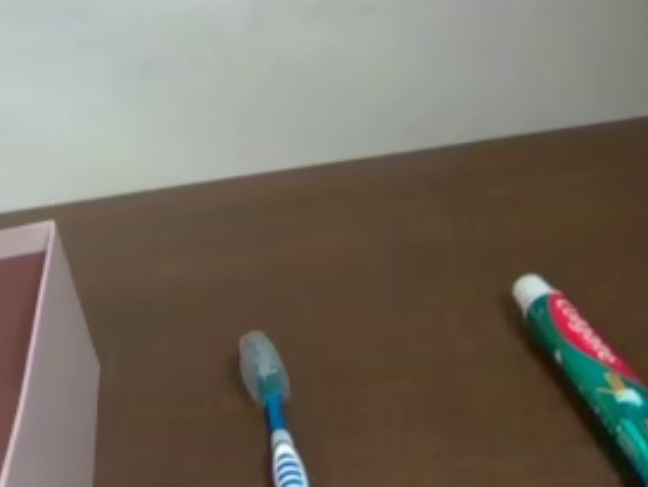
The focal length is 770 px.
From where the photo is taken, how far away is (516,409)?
1.175 ft

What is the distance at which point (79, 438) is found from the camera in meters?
0.324

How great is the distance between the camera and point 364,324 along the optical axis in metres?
0.427

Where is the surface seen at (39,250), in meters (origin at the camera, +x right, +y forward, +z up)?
(-0.135, 0.349, -0.003)

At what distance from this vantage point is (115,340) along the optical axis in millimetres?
433

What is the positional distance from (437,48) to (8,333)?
1.240 ft

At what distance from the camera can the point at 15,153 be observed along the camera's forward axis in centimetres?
59.4

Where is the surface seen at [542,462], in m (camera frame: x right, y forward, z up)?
(0.087, 0.329, -0.089)

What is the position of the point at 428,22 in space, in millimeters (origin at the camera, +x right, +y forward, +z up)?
(73, 582, 160)

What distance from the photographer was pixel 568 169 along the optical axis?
1.869 feet

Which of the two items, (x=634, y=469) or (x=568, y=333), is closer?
(x=634, y=469)

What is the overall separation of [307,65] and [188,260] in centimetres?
18.1

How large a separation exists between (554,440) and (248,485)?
0.130m

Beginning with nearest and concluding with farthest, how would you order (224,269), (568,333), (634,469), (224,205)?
(634,469) → (568,333) → (224,269) → (224,205)

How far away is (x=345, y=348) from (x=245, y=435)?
0.079m

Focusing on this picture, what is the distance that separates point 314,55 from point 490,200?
0.550 feet

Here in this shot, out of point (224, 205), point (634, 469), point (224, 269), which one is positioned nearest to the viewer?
point (634, 469)

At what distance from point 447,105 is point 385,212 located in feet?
0.408

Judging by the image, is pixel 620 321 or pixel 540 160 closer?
pixel 620 321

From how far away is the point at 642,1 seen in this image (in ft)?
1.939

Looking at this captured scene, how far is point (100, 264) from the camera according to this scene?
518 mm

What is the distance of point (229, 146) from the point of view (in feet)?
2.004

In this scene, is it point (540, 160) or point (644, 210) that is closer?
point (644, 210)
